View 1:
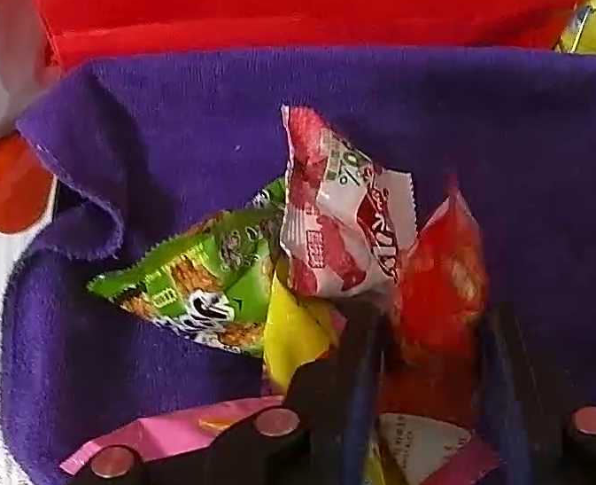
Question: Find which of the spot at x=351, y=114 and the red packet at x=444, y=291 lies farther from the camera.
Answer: The spot at x=351, y=114.

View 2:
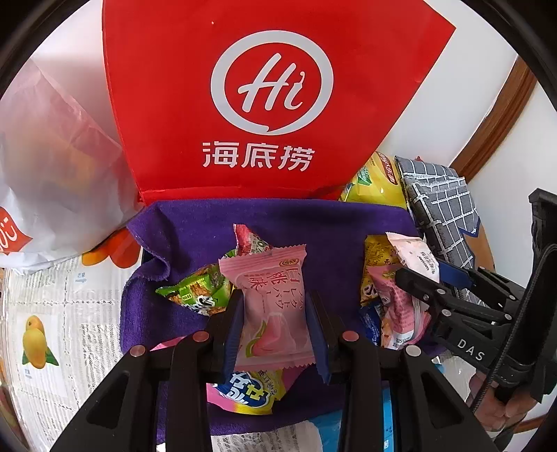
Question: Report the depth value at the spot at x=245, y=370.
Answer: 10.2 cm.

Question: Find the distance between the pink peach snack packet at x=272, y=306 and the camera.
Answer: 11.1 cm.

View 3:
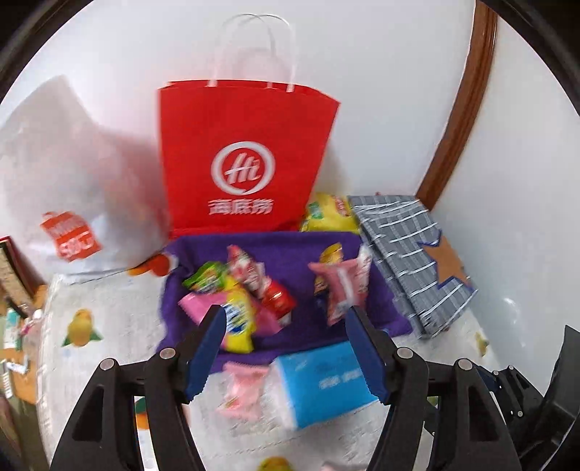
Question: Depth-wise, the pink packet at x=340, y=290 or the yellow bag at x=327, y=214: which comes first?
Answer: The pink packet.

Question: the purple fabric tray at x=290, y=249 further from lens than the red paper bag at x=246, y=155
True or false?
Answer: True.

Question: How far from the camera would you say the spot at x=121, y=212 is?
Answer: 23.9 cm.

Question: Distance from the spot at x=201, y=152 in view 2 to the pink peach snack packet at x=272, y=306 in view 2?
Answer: 12.9 cm.

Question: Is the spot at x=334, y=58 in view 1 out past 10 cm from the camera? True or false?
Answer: True.

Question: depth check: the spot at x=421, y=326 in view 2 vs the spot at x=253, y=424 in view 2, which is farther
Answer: The spot at x=421, y=326 in view 2.

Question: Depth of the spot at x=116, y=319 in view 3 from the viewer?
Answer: 25.0 cm.

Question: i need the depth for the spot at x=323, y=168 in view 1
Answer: 17.3 cm.

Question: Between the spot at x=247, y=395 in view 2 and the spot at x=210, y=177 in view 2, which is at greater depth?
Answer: The spot at x=210, y=177 in view 2.

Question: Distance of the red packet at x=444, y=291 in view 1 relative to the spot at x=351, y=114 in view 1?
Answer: 12.6 cm.

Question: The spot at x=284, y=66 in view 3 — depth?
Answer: 28.2 cm.

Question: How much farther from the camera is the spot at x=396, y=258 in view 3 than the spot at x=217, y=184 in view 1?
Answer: 15.9 cm.

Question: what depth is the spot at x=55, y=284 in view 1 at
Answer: 16.5 cm.

